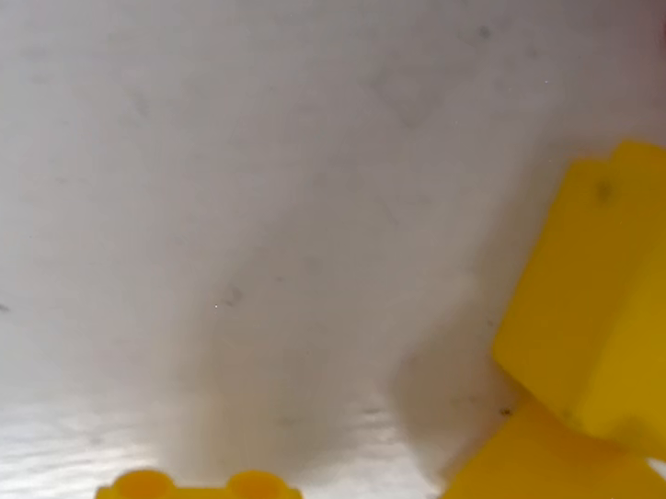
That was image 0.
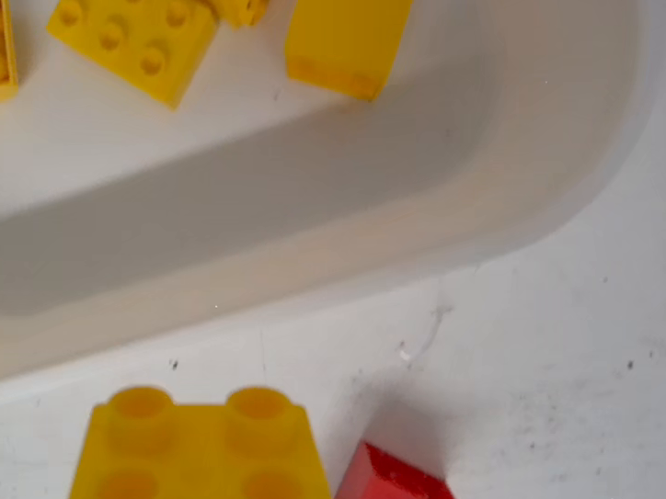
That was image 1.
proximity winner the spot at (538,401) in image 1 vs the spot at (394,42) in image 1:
The spot at (394,42) in image 1.
